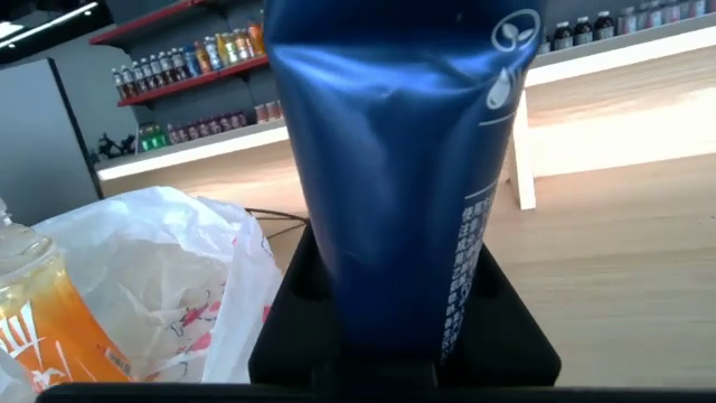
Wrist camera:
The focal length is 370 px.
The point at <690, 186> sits 17.4 inches from the camera.
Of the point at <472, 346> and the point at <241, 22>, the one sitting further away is the point at <241, 22>.
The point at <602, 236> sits 15.9 inches from the camera.
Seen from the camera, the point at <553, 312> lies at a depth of 12.7 inches.
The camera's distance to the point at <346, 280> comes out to 2.5 inches.
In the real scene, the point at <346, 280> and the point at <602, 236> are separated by 17.2 inches, point to point.
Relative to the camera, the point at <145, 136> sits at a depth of 85.7 inches.
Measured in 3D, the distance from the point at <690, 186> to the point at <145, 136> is 95.8 inches.
